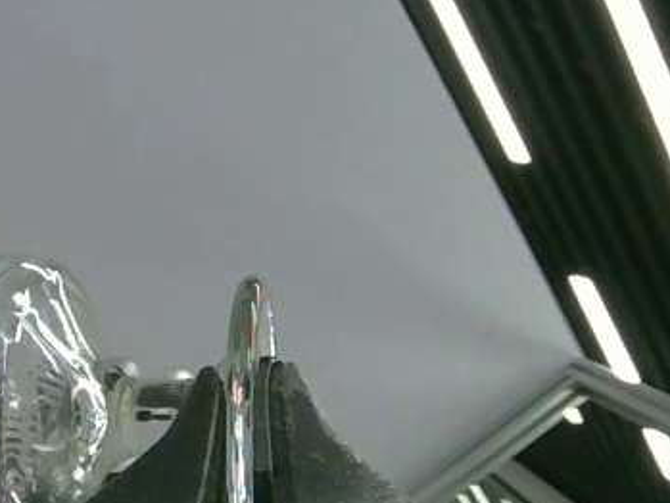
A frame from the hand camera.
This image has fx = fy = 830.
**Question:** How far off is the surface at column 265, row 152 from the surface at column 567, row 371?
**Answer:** 0.44 m

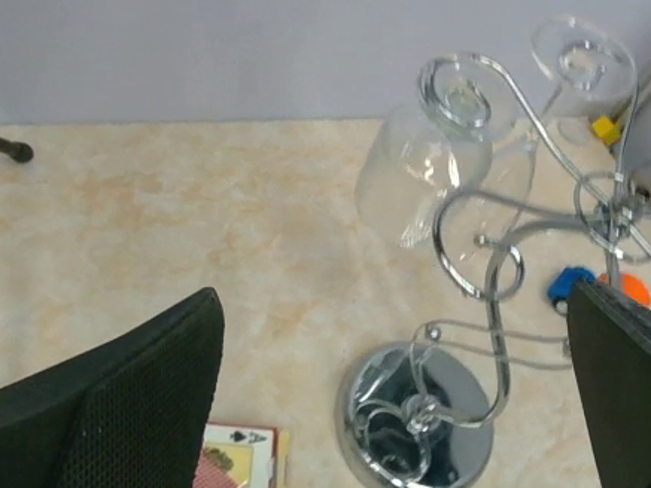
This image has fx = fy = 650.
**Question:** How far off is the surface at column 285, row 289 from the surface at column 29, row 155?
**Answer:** 0.27 m

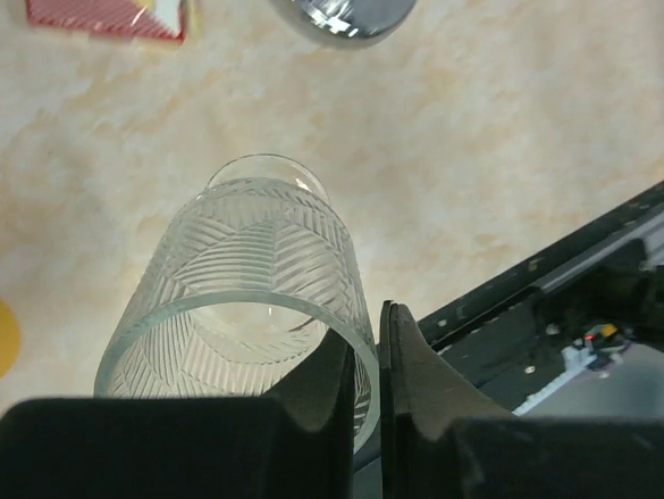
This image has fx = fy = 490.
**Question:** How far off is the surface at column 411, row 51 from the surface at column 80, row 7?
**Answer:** 0.26 m

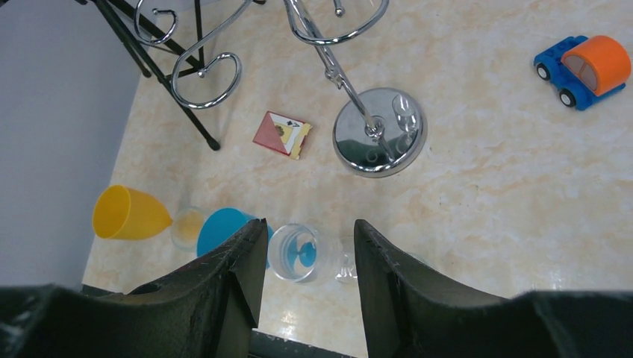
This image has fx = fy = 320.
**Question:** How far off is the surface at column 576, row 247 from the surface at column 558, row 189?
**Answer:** 0.07 m

